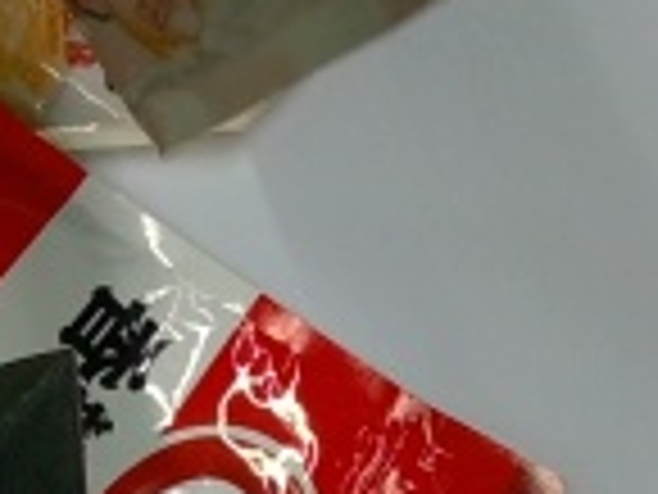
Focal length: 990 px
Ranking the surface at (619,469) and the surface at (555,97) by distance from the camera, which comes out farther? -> The surface at (555,97)
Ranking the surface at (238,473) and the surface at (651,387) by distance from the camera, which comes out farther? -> The surface at (651,387)
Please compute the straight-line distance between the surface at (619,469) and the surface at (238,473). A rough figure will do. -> About 11 centimetres
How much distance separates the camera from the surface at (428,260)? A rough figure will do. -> About 30 centimetres
